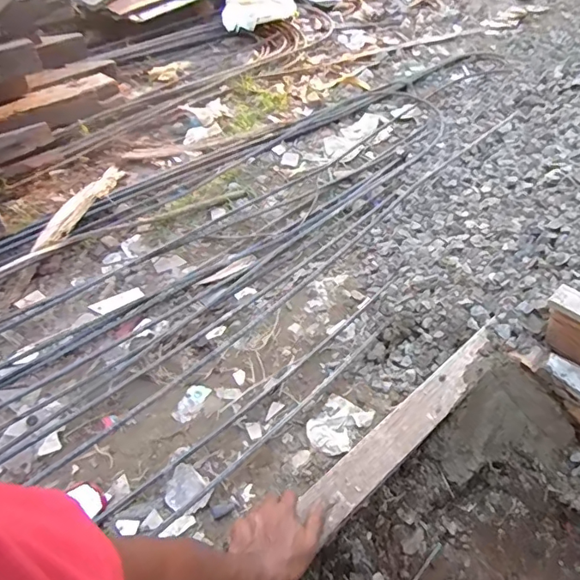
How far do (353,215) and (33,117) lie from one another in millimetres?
1010

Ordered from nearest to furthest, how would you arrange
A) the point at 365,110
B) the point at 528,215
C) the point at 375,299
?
the point at 528,215 < the point at 375,299 < the point at 365,110

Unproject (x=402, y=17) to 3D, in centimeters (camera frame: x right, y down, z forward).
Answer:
(49.2, -118.7, 213.0)

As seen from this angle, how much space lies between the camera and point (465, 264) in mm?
1012

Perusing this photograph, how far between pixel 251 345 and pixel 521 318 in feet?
1.701

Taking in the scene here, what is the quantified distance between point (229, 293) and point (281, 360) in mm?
205

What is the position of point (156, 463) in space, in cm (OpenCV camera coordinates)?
(-23.7, 30.9, 86.8)

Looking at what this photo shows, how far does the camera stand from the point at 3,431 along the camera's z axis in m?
0.893

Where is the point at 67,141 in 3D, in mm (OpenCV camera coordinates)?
(-656, -439, 1441)

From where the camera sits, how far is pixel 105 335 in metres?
1.042

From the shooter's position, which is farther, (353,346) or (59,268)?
(59,268)

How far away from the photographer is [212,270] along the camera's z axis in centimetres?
115.3

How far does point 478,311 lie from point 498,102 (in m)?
0.794

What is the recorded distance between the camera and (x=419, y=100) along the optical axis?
1.652 metres

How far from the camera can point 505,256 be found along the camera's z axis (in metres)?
0.954

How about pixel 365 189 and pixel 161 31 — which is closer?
pixel 365 189

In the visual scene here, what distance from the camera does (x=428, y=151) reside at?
140.1 centimetres

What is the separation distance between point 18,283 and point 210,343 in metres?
0.516

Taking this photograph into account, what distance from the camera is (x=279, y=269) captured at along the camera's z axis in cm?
114.9

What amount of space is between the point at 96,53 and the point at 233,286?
121.5 centimetres

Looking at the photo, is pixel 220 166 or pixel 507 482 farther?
pixel 220 166

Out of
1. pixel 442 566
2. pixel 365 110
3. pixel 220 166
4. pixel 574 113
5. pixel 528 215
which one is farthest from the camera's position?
pixel 365 110

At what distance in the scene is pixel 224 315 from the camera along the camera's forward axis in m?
1.049
